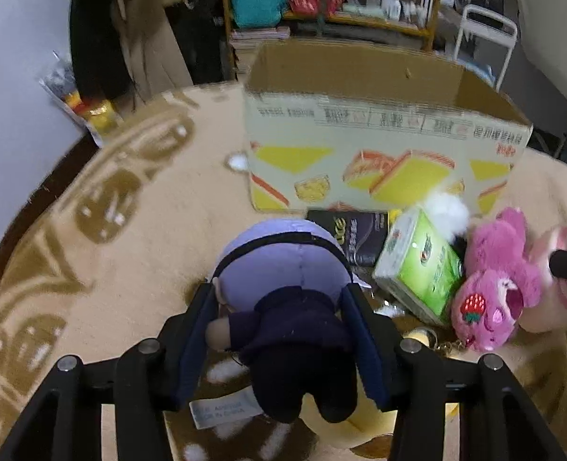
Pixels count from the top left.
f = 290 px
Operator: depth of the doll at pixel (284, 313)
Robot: 3.8 inches.
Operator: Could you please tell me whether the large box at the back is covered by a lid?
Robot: No, the large box is open at the top.
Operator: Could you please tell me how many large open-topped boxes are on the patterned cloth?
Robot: There is one large open-topped box.
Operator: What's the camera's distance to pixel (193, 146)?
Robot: Roughly 12.7 inches from the viewpoint.
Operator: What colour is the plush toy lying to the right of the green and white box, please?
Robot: Pink
